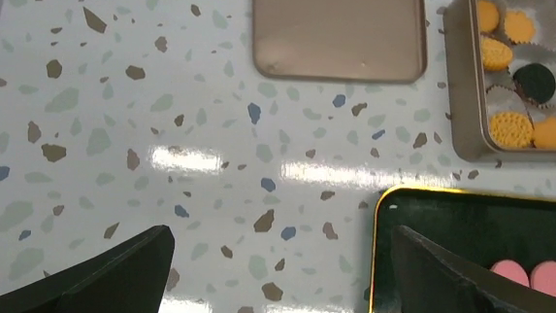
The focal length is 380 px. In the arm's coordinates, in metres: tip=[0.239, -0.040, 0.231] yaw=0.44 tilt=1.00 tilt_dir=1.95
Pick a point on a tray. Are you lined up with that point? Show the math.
Tray: at (487, 228)
Spot straight below the gripper: (266, 231)
Gap right in the picture ≈ 0.229 m
Gap up in the picture ≈ 0.004 m
Picture right, in the arm's axes = (cos(yaw), sin(yaw)) = (cos(0.44), sin(0.44)) = (0.905, 0.426)
Picture up, in the arm's axes = (-sin(yaw), cos(yaw)) = (-0.426, 0.905)
Move = gap right × picture right + gap up × picture up = 0.229 × (0.905, 0.426) + 0.004 × (-0.426, 0.905) = (0.206, 0.101) m
New position = tip + move = (0.239, -0.040) + (0.206, 0.101) = (0.445, 0.061) m
Length of the move = √(0.206² + 0.101²) = 0.229 m
Lined up (within 0.02 m)? 0.229 ≥ 0.02, so no
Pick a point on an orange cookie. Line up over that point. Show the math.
Orange cookie: at (520, 29)
Spot straight below the gripper: (266, 231)
Gap right in the picture ≈ 0.272 m
Gap up in the picture ≈ 0.219 m
Picture right, in the arm's axes = (cos(yaw), sin(yaw)) = (cos(0.44), sin(0.44)) = (0.905, 0.426)
Picture up, in the arm's axes = (-sin(yaw), cos(yaw)) = (-0.426, 0.905)
Move = gap right × picture right + gap up × picture up = 0.272 × (0.905, 0.426) + 0.219 × (-0.426, 0.905) = (0.153, 0.314) m
New position = tip + move = (0.239, -0.040) + (0.153, 0.314) = (0.392, 0.274) m
Length of the move = √(0.153² + 0.314²) = 0.349 m
Lined up already (within 0.02 m)? 0.349 ≥ 0.02, so no
